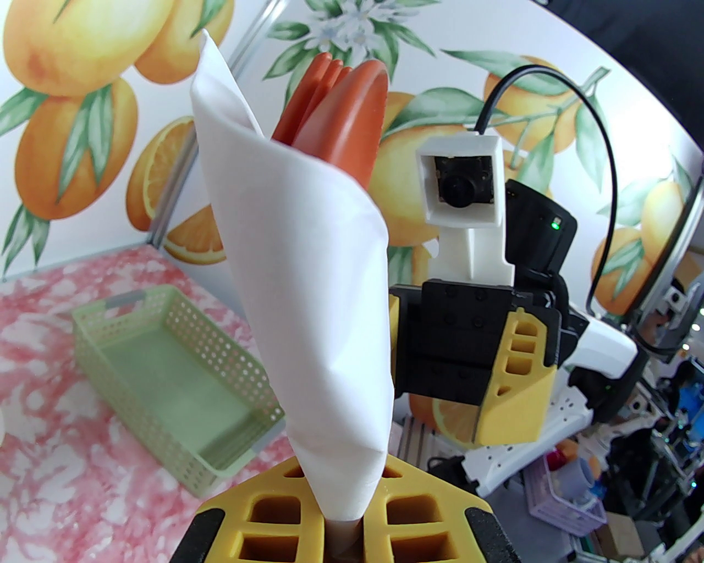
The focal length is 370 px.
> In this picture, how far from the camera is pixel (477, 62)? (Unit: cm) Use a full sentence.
The depth of pixel (477, 62) is 58.5 cm.
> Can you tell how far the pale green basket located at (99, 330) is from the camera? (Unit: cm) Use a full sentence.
The camera sees the pale green basket located at (99, 330) at a depth of 44.0 cm.
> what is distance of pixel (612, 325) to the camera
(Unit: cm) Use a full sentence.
The range from the camera to pixel (612, 325) is 34.4 cm.
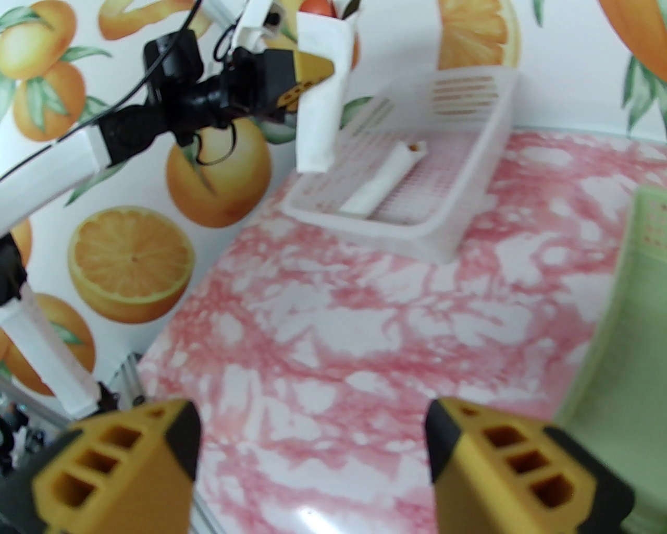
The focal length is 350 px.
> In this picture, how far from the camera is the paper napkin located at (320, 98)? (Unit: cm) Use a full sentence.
The depth of the paper napkin located at (320, 98) is 30.5 cm.
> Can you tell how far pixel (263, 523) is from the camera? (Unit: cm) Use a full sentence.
The camera sees pixel (263, 523) at a depth of 28.9 cm.
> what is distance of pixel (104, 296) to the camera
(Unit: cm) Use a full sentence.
The range from the camera to pixel (104, 296) is 66.9 cm.
